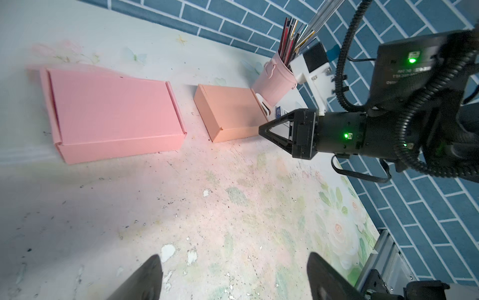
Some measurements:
<question>how much do we translate the arm in the plane at right angles to the fingers to target the pink box at (113, 111)</question>
<answer>15.9 cm to the left and 4.5 cm up should do it.</answer>
<question>move needed by the fingertips to reach the orange box at (233, 114), gripper frame</question>
<answer>It's 0.5 cm to the right, 1.6 cm up and 30.0 cm forward.</answer>
<question>Along the approach direction, how far must the gripper still advance to reach the pink box at (113, 111)?</question>
<answer>I'd say 17.4 cm.</answer>
